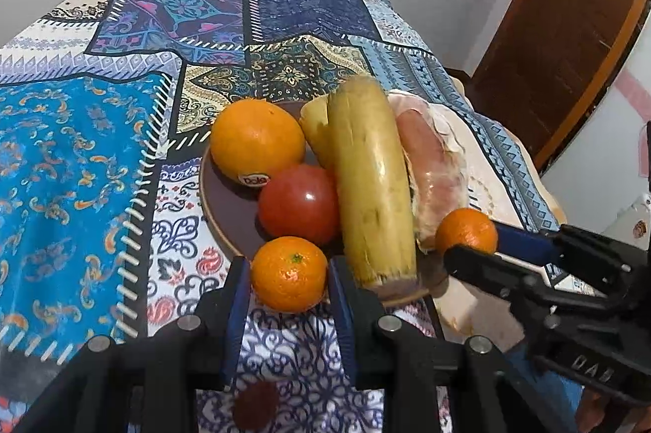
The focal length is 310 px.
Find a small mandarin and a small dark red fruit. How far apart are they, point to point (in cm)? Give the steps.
Small mandarin: pixel (285, 287), depth ~ 11.8 cm
Small dark red fruit: pixel (255, 403), depth ~ 12.2 cm
Difference in the image plane ~ 6.8 cm
Depth difference = 12.2 - 11.8 = 0.4 cm
Straight-line distance = sqrt(difference in the image plane**2 + depth difference**2) = sqrt(6.8**2 + 0.4**2) = 6.8 cm
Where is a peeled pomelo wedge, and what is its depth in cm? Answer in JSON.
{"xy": [432, 165], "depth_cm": 18.1}
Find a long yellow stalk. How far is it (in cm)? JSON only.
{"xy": [370, 185], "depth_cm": 13.4}
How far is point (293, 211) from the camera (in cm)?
15.5
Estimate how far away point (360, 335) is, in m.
0.08
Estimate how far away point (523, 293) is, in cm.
9.4
